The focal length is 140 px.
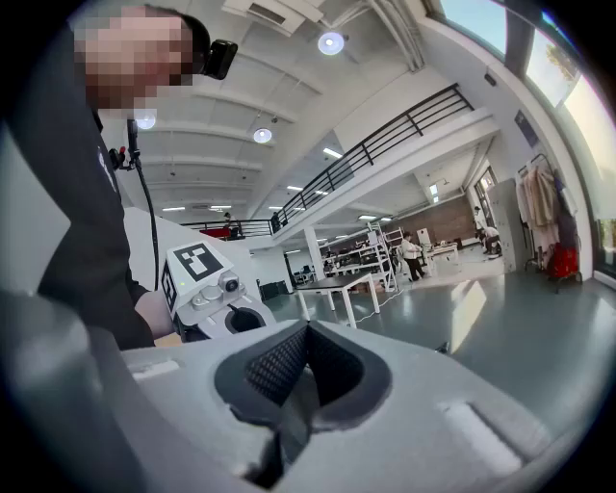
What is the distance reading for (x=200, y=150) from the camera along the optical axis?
4.16 m

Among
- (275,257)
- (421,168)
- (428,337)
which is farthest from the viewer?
(275,257)

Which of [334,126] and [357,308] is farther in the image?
[334,126]

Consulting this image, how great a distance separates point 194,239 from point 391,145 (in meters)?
5.33

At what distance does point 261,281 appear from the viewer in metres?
6.68

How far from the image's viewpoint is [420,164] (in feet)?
7.09

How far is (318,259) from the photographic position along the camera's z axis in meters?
4.71

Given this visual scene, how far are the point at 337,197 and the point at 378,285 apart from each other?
259.1 cm

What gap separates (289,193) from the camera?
7.97m

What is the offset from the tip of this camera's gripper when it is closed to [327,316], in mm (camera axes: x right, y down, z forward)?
(377, 1377, 2748)

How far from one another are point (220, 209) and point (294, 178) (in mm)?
4541

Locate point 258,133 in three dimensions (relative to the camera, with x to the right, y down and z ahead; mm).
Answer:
(-1393, -3094, 3227)

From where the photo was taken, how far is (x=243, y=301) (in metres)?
0.20

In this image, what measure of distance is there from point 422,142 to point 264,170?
6.29 metres

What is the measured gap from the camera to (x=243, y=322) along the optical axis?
0.617 ft

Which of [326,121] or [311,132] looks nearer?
[326,121]

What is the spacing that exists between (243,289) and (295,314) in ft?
12.21

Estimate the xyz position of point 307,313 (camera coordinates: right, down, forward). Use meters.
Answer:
(-0.047, 1.281, 2.690)

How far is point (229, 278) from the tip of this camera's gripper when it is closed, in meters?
0.13

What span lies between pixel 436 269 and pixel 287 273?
660.2cm

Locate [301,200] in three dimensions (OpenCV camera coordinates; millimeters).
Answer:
(-302, -1726, 5211)

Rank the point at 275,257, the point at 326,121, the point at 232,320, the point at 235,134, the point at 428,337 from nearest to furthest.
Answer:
the point at 232,320
the point at 428,337
the point at 326,121
the point at 235,134
the point at 275,257

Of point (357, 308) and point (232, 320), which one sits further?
point (357, 308)

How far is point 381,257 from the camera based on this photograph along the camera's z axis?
362.2 cm

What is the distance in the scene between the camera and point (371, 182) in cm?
297.8

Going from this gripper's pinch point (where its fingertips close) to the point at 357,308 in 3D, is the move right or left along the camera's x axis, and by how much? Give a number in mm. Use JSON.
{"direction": "right", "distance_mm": 987}

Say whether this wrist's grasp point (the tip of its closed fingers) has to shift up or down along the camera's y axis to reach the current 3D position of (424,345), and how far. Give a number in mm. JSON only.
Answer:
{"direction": "down", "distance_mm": 952}
